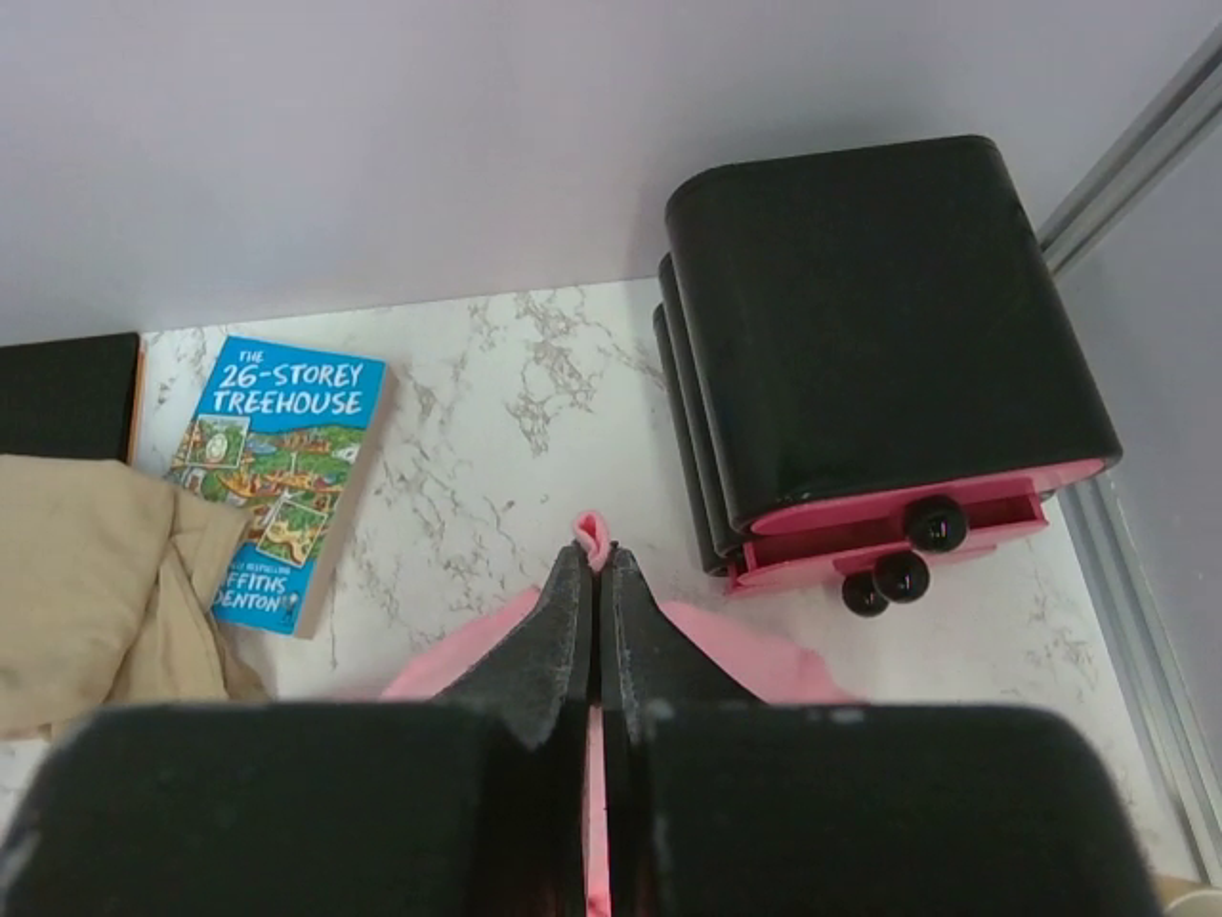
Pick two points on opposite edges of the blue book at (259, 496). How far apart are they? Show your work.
Real size ~ 19.5 cm
Opposite edges: (221, 620), (305, 350)
Apparent size = sqrt((305 - 221)**2 + (620 - 350)**2) = 283 px
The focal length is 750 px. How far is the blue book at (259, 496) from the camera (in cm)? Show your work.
Distance from the camera = focal length * real size / apparent size = 750 * 19.5 / 283 = 51.7 cm
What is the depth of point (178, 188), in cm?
43.4
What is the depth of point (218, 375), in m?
0.537
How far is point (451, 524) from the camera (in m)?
0.524
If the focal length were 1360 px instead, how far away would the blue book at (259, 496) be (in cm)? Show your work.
Distance from the camera = focal length * real size / apparent size = 1360 * 19.5 / 283 = 93.7 cm
